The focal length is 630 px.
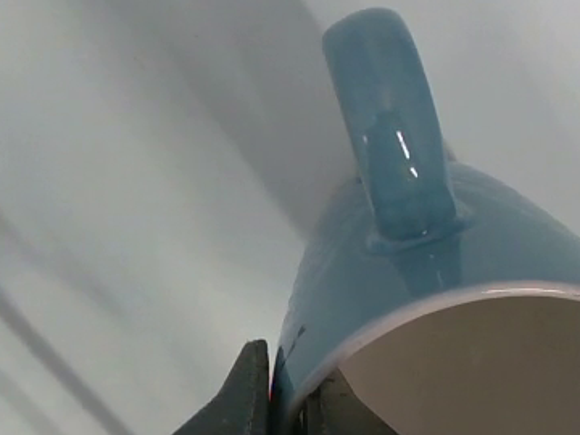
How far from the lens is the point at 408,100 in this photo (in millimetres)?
112

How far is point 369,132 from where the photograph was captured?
11.2 cm

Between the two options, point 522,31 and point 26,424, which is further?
point 26,424

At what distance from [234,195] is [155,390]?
0.083 meters

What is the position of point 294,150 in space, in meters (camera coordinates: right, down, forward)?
(0.001, -0.021, 0.207)

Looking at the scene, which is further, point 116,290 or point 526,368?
point 116,290

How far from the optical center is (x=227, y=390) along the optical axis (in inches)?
4.22

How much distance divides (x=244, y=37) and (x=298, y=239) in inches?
2.62

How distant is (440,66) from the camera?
197 mm

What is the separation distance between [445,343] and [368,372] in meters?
0.023

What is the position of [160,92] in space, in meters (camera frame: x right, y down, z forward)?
(-0.041, -0.039, 0.205)

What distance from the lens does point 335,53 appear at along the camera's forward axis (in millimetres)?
116

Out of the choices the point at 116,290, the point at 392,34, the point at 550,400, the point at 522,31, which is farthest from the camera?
the point at 116,290

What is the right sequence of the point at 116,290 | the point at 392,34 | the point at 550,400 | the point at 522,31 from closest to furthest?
1. the point at 392,34
2. the point at 550,400
3. the point at 522,31
4. the point at 116,290

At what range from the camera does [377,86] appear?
0.111 m

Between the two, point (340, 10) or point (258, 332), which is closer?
point (340, 10)

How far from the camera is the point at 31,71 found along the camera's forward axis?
206 millimetres

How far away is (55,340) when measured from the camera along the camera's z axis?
0.233 metres

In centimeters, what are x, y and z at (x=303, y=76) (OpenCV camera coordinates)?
(0.4, -4.3, 20.1)

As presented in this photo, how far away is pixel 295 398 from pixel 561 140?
14.0 cm

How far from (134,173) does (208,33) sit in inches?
2.02

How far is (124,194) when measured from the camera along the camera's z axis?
21.5 centimetres

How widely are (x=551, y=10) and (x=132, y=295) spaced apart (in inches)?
6.46
